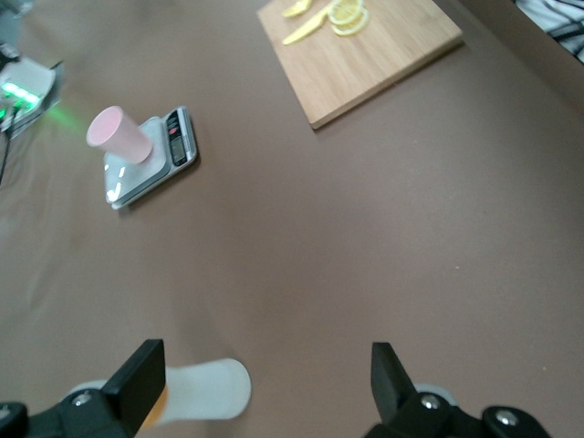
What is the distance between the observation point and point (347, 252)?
1.474 feet

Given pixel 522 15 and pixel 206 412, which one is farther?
pixel 522 15

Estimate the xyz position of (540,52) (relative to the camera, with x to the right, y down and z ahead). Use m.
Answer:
(0.303, -0.207, 0.430)

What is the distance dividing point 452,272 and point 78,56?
118.7 cm

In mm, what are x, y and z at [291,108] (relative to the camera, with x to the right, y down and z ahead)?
(-5, -186, 583)

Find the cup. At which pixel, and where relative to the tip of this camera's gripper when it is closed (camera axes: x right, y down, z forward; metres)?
(119, 134), offset (-0.276, -0.201, 0.414)

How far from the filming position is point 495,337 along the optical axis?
34.7 centimetres

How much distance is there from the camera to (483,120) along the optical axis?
433mm

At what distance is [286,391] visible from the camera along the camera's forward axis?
0.42 meters

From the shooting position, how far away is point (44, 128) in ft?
3.18

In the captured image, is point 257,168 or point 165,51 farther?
point 165,51

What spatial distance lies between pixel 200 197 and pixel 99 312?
0.873 feet

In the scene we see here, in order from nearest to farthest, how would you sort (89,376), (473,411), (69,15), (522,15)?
(473,411)
(522,15)
(89,376)
(69,15)

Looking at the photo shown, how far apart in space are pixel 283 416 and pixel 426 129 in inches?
15.72

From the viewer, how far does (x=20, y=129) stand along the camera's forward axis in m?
1.03

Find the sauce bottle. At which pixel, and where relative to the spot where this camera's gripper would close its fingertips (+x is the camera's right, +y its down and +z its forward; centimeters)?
(204, 391), offset (-8.6, 12.5, 21.6)

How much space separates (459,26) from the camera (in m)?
0.50

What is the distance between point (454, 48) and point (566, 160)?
21.8cm

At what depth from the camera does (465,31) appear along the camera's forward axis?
49.0 centimetres
